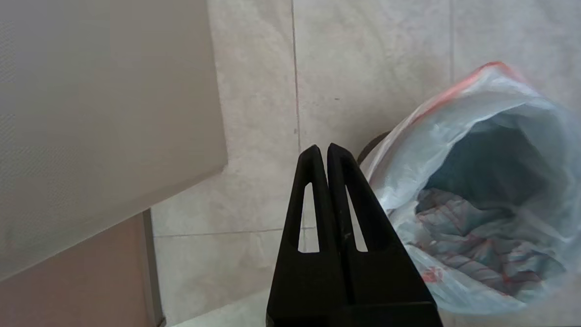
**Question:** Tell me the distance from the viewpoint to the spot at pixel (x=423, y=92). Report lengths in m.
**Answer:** I'd say 0.628 metres.

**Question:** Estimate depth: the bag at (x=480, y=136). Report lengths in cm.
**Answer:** It's about 43.2 centimetres away.

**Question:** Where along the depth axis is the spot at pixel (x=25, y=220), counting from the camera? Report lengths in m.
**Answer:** The camera is 0.181 metres from the spot at pixel (x=25, y=220).

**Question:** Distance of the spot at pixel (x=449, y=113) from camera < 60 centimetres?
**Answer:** yes

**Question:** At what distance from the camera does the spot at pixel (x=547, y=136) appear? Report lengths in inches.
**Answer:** 12.3 inches from the camera.

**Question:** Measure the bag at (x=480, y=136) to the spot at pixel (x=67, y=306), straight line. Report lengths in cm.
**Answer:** They're about 59.4 centimetres apart.

